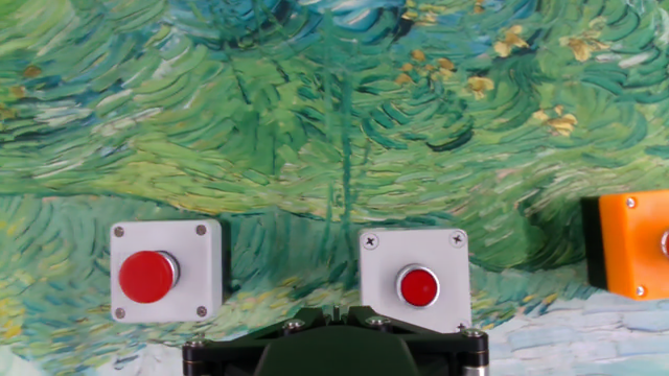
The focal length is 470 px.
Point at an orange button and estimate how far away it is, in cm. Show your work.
Pixel: (630, 245)
Edge pixels: (624, 194), (633, 299)
Size in the image = sqrt((633 - 624)^2 + (299 - 194)^2) = 105 px
Actual size: about 7.6 cm
Distance = focal length * actual size / size in the image = 470 * 7.6 / 105 = 34.0 cm
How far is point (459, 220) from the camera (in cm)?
40.8
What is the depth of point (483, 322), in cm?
40.6
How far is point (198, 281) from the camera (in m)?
0.340
